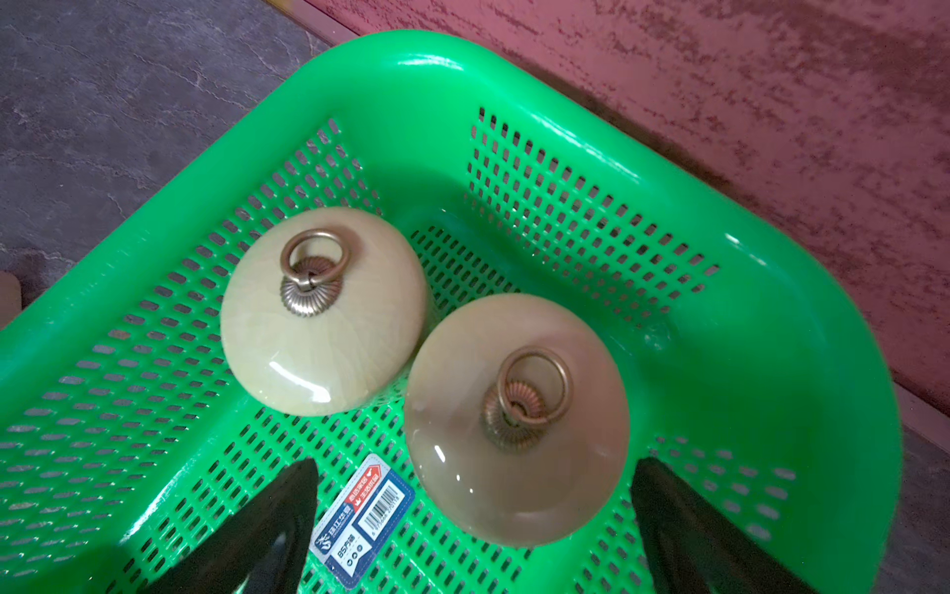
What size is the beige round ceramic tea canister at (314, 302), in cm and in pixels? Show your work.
Physical size ≈ 7.9 cm
Edge pixels: (254, 243), (392, 380)
Size in pixels = √((392 - 254)² + (380 - 243)²) = 194 px
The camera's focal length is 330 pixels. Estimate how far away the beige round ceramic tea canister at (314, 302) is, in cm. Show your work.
Depth = focal length · physical size / size in pixels = 330 · 7.9 / 194 = 13.4 cm
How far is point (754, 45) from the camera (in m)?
0.145
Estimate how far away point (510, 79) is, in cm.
15.4
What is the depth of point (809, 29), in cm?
13.1
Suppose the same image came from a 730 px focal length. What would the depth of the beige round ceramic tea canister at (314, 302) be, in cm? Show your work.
Depth = focal length · physical size / size in pixels = 730 · 7.9 / 194 = 29.7 cm
